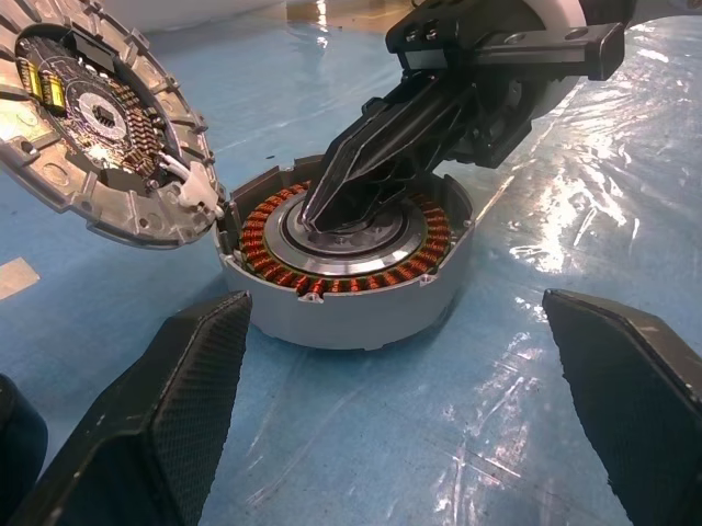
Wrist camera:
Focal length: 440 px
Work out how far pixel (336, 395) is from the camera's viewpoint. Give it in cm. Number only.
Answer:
14
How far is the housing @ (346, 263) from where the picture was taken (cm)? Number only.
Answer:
14
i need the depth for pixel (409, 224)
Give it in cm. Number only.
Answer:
16
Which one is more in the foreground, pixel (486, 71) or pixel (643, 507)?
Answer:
pixel (643, 507)
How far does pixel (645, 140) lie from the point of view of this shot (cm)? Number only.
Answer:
31
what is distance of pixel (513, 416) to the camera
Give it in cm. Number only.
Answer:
13
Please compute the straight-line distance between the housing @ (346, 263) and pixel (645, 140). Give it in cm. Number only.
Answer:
28
